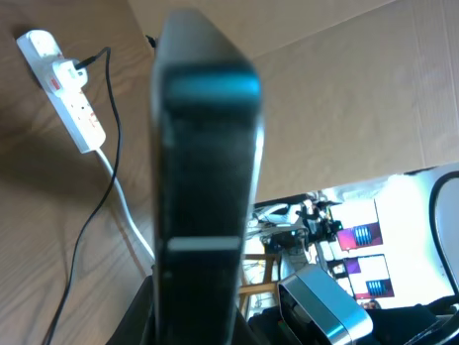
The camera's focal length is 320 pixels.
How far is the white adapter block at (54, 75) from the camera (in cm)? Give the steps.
Actual span ≈ 20.5 cm
Edge pixels: (30, 31), (95, 148)
Span in pixels = sqrt((95 - 30)^2 + (148 - 31)^2) = 134 px
Depth = focal length * actual span / span in pixels = 320 * 20.5 / 134 = 49.0 cm
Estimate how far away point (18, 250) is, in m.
0.420
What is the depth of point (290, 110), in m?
0.848
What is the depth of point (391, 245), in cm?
305.6
